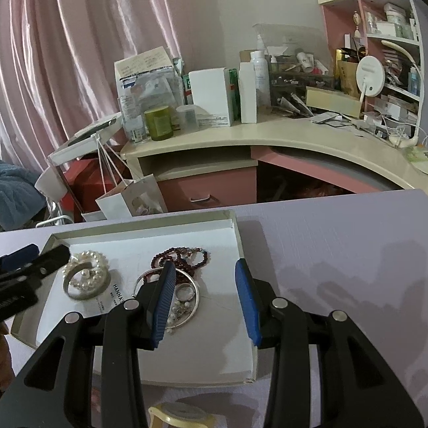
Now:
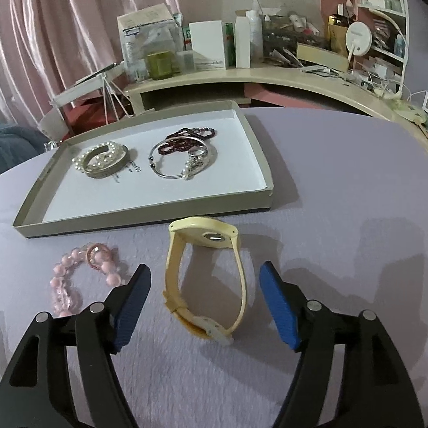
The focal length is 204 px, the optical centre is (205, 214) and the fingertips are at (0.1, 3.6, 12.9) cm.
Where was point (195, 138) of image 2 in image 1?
[183, 271]
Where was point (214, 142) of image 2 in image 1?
[206, 274]
